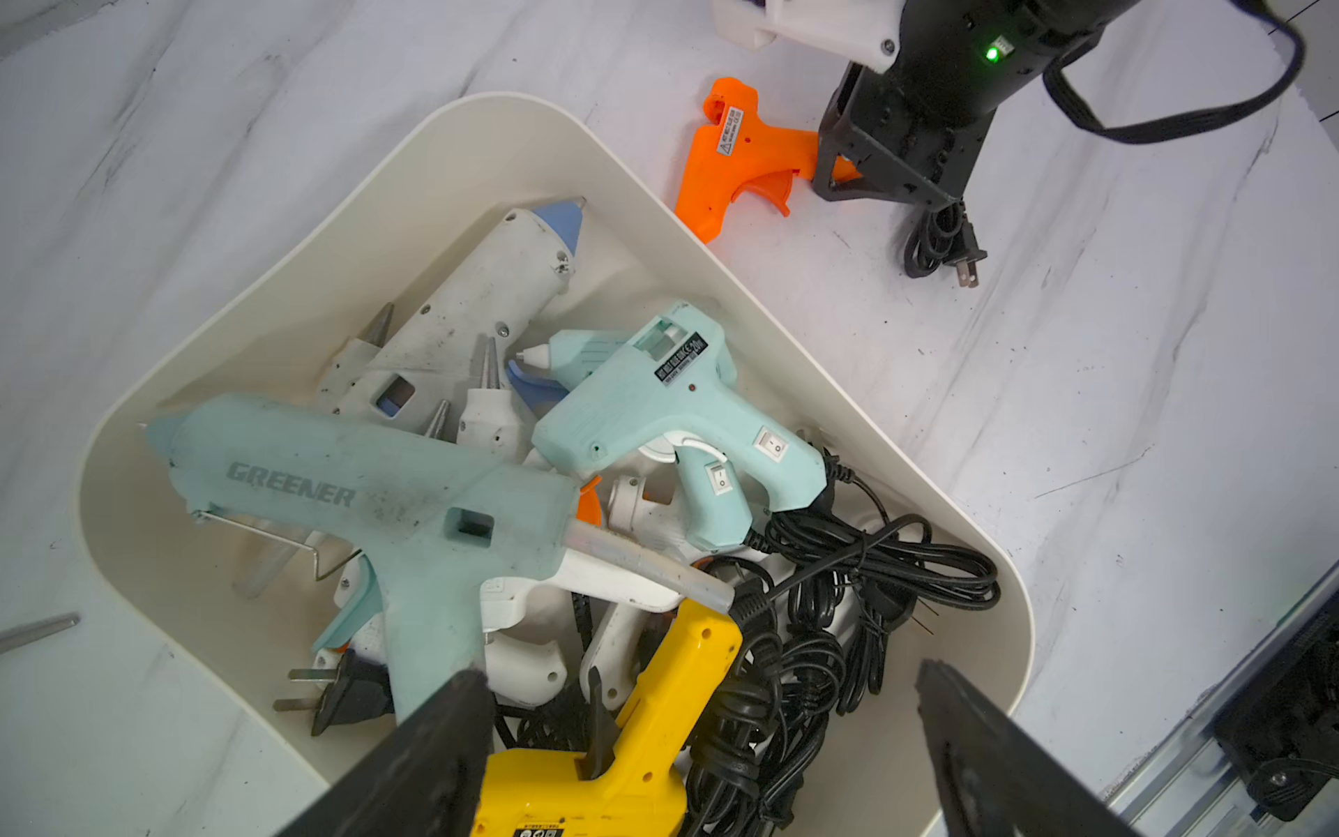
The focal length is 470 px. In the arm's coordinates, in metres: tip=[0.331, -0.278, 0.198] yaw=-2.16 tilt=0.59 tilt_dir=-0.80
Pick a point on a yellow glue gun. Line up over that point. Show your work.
Yellow glue gun: at (537, 800)
Going straight down, the gripper lands at: (655, 577)
Error right in the image ≈ -0.044 m
Error up in the image ≈ -0.074 m
Image right, in the arm's axes = (cos(yaw), sin(yaw)) = (cos(-2.16), sin(-2.16)) = (-0.556, -0.831)
Image up, in the arm's axes = (-sin(yaw), cos(yaw)) = (0.831, -0.556)
Move = error right × image right + error up × image up = -0.044 × (-0.556, -0.831) + (-0.074) × (0.831, -0.556) = (-0.037, 0.078) m
New position = tip + move = (0.331, -0.278) + (-0.037, 0.078) = (0.294, -0.200) m
Length of the move = √((-0.037)² + 0.078²) = 0.086 m
Lined up to begin with (within 0.02 m)? 0.086 ≥ 0.02, so no
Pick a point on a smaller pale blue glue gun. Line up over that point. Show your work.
Smaller pale blue glue gun: at (657, 399)
Going straight down, the gripper lands at: (655, 577)
Error right in the image ≈ 0.002 m
Error up in the image ≈ 0.070 m
Image right, in the arm's axes = (cos(yaw), sin(yaw)) = (cos(-2.16), sin(-2.16)) = (-0.556, -0.831)
Image up, in the arm's axes = (-sin(yaw), cos(yaw)) = (0.831, -0.556)
Move = error right × image right + error up × image up = 0.002 × (-0.556, -0.831) + 0.070 × (0.831, -0.556) = (0.057, -0.041) m
New position = tip + move = (0.331, -0.278) + (0.057, -0.041) = (0.388, -0.319) m
Length of the move = √(0.057² + (-0.041)²) = 0.070 m
Lined up to begin with (within 0.02 m)? 0.070 ≥ 0.02, so no
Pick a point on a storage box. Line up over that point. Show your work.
Storage box: at (499, 152)
Going straight down, the gripper lands at: (655, 577)
Error right in the image ≈ -0.075 m
Error up in the image ≈ 0.188 m
Image right, in the arm's axes = (cos(yaw), sin(yaw)) = (cos(-2.16), sin(-2.16)) = (-0.556, -0.831)
Image up, in the arm's axes = (-sin(yaw), cos(yaw)) = (0.831, -0.556)
Move = error right × image right + error up × image up = -0.075 × (-0.556, -0.831) + 0.188 × (0.831, -0.556) = (0.198, -0.042) m
New position = tip + move = (0.331, -0.278) + (0.198, -0.042) = (0.529, -0.320) m
Length of the move = √(0.198² + (-0.042)²) = 0.202 m
Lined up to begin with (within 0.02 m)? 0.202 ≥ 0.02, so no
